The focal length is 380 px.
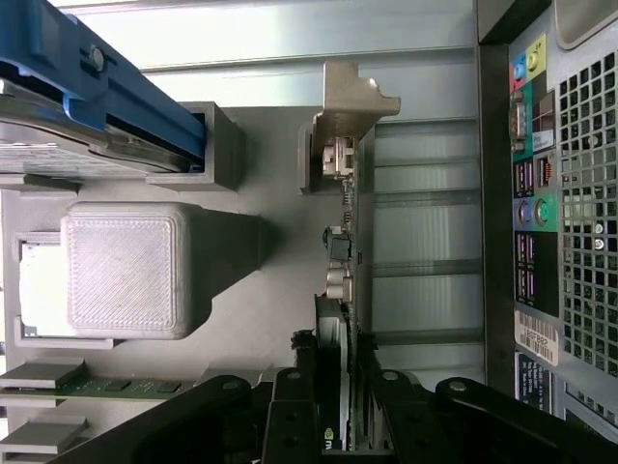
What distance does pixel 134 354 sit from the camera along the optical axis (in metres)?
0.22

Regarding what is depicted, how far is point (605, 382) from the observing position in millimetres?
133

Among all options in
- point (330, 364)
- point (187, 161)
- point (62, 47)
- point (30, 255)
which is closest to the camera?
point (62, 47)

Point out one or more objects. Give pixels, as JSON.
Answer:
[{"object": "gpu", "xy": [350, 251]}]

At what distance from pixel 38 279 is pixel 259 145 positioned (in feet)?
0.47

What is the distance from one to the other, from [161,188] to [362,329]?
0.458ft

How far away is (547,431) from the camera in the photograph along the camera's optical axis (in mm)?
80

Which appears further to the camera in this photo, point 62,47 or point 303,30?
point 303,30

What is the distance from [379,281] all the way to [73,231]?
0.551 ft

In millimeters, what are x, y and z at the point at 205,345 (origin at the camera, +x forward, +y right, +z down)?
(220, -60, 63)

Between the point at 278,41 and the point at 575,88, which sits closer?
the point at 575,88

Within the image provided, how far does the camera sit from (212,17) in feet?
0.72

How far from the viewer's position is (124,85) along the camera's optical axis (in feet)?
0.35

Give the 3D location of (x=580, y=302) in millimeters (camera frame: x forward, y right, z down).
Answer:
(145, 105, 25)

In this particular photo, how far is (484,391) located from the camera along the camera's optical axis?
0.321 ft

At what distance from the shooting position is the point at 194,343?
22.0 cm

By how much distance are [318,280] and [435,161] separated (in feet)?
0.31

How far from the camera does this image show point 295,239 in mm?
215
